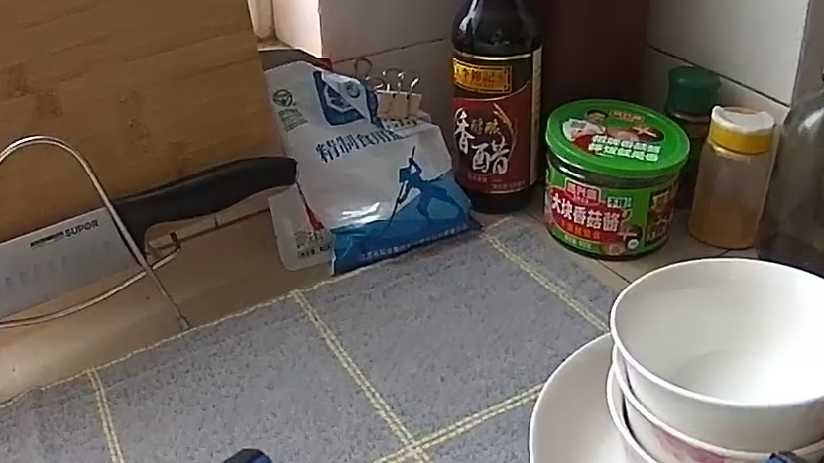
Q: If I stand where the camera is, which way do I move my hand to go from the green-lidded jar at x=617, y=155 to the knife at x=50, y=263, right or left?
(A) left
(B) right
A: A
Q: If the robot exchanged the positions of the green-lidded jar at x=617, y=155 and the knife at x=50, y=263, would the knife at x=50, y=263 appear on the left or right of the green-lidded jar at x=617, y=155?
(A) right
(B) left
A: A
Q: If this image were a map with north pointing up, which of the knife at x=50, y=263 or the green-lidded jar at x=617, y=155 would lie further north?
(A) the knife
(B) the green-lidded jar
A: B
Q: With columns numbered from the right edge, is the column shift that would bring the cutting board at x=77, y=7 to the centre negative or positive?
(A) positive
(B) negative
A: B
